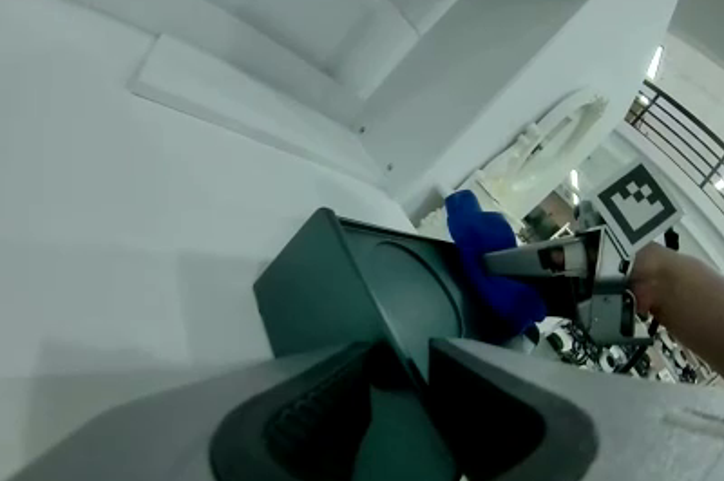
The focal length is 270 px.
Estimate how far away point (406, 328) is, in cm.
14.8
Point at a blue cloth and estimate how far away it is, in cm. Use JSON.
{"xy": [482, 232], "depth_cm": 28.0}
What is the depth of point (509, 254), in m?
0.254
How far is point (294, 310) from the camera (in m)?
0.146
